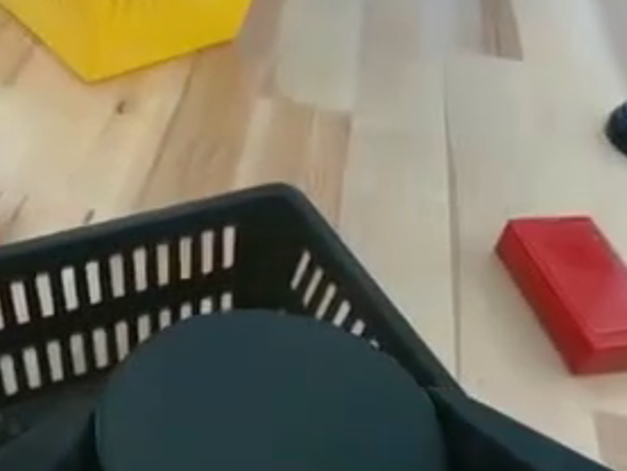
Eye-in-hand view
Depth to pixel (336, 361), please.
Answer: roughly 10.1 cm
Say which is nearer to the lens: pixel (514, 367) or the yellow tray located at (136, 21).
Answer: pixel (514, 367)
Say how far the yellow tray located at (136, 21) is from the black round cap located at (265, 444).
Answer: roughly 27.6 cm
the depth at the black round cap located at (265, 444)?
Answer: roughly 8.8 cm
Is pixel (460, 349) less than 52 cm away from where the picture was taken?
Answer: yes
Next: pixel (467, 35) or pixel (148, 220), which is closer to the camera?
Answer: pixel (148, 220)
